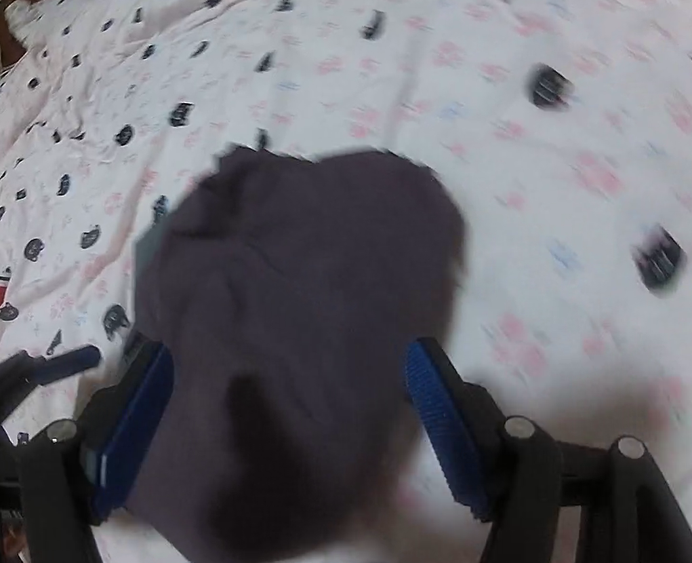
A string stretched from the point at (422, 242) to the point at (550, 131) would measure 108 mm.
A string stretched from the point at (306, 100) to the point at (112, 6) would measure 660 mm.
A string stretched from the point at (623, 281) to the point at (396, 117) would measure 174 mm.
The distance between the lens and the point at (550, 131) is 208 mm.
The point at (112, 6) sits 608 mm from the camera.
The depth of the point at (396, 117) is 260 mm.
